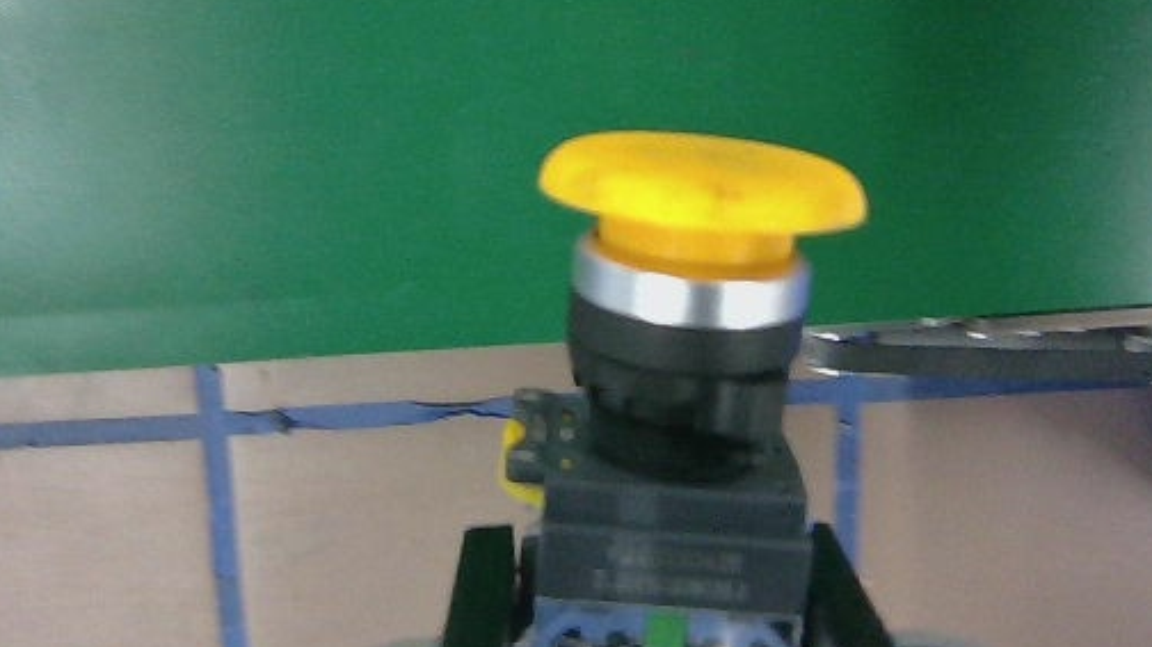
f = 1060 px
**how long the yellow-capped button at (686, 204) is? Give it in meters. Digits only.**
0.043

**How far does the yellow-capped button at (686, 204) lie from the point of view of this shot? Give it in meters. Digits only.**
0.133

